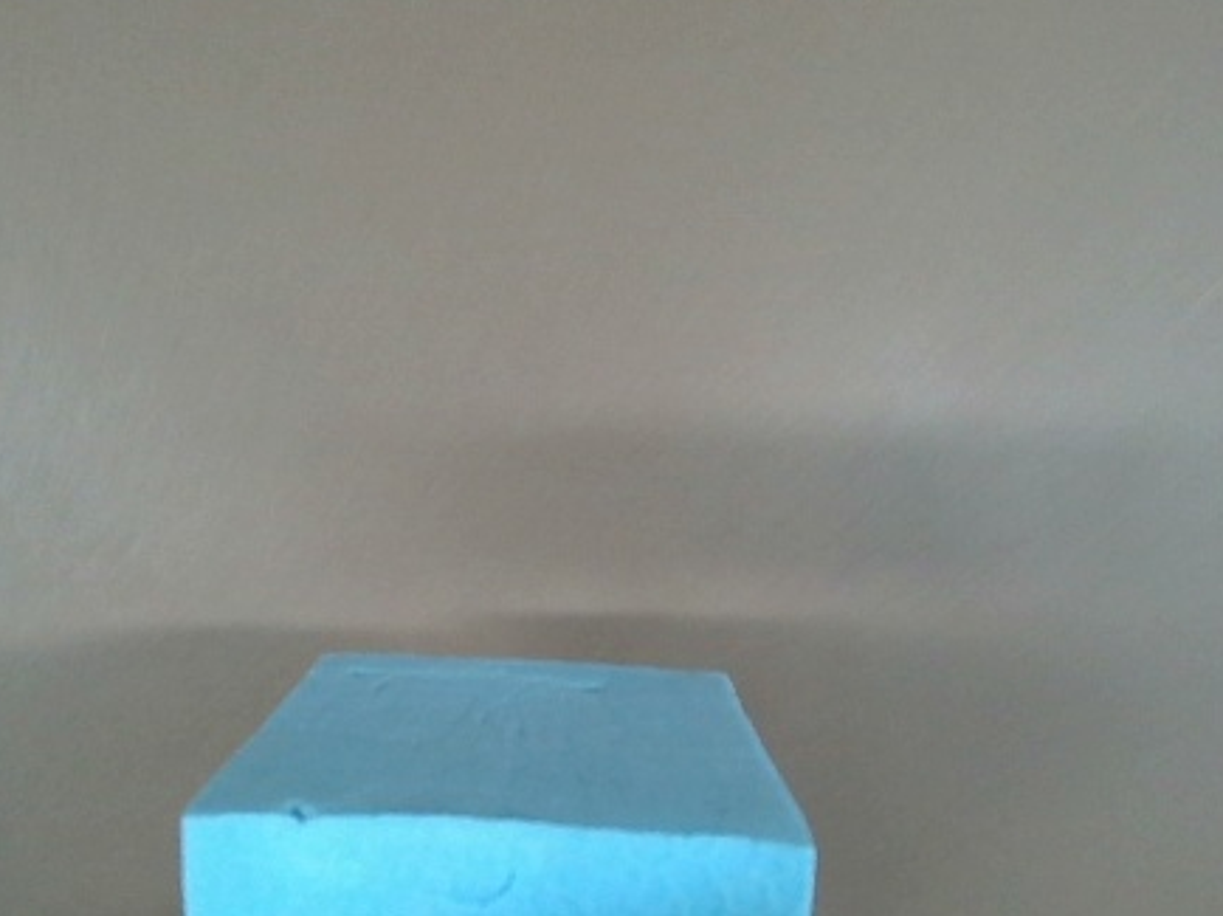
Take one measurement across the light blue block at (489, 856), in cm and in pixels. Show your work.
Actual span ≈ 5.8 cm
Opposite edges: (184, 853), (812, 861)
Span in the image = √((812 - 184)² + (861 - 853)²) = 628 px
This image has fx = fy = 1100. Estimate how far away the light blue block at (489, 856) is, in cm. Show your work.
Depth = focal length × actual span / span in the image = 1100 × 5.8 / 628 = 10.2 cm
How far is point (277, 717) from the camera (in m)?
0.127
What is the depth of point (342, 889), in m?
0.099
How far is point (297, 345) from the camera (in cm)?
21.8
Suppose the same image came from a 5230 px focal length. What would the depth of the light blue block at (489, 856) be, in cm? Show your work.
Depth = focal length × actual span / span in the image = 5230 × 5.8 / 628 = 48.3 cm
